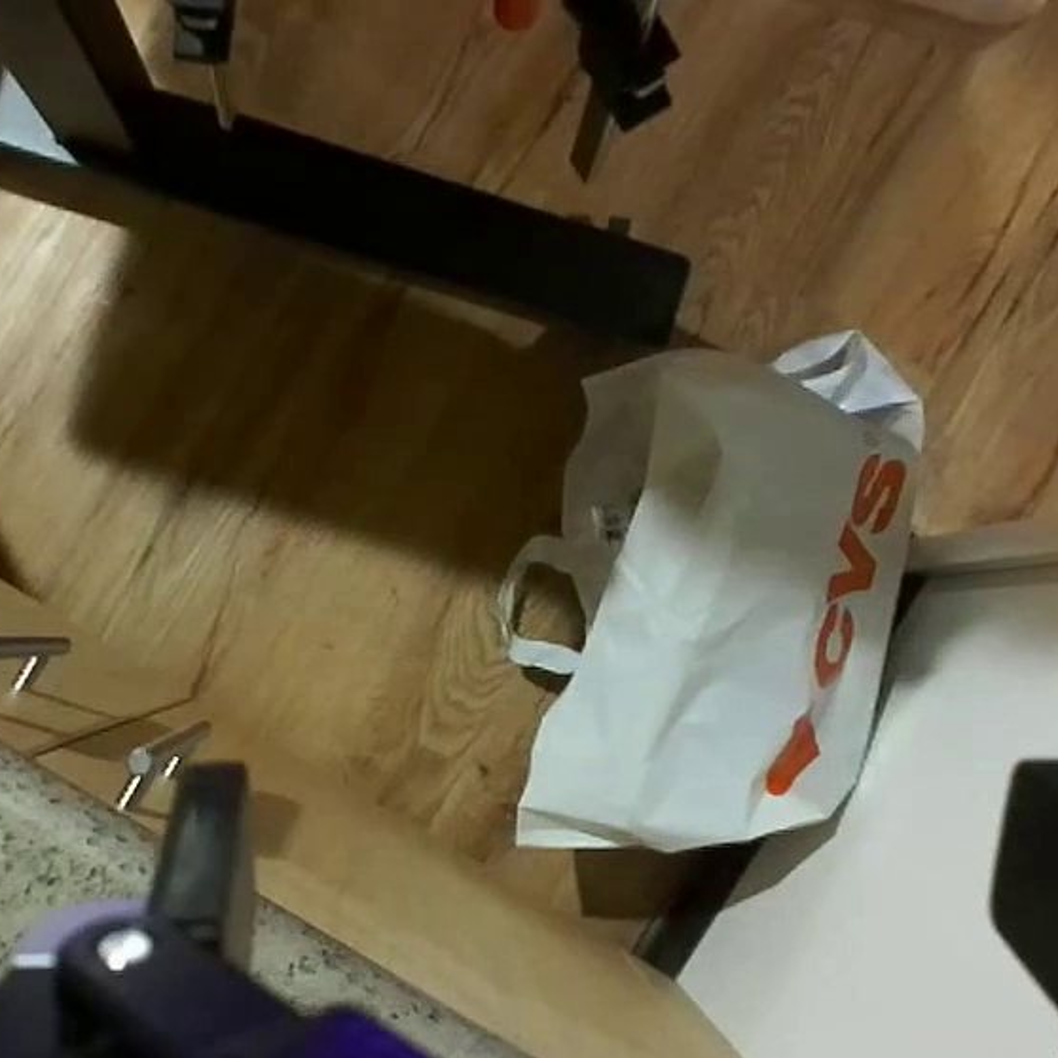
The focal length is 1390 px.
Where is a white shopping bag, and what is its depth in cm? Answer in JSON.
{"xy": [719, 643], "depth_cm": 94.0}
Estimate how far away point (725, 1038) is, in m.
0.981
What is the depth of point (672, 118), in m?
1.174
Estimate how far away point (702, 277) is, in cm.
118.2
